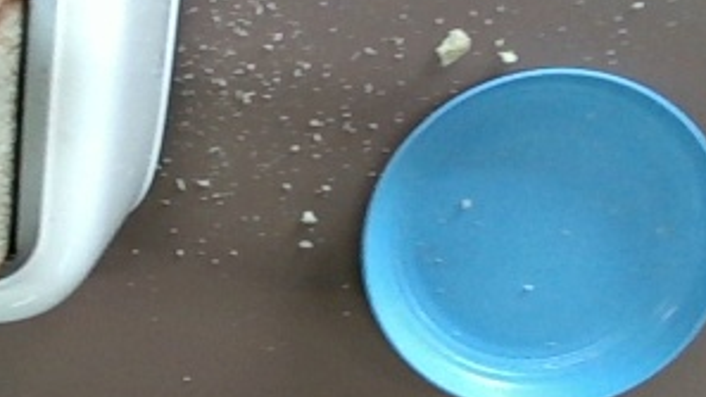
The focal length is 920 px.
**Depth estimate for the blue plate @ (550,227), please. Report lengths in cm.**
50.8 cm

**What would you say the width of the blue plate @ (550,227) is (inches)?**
7.7 in

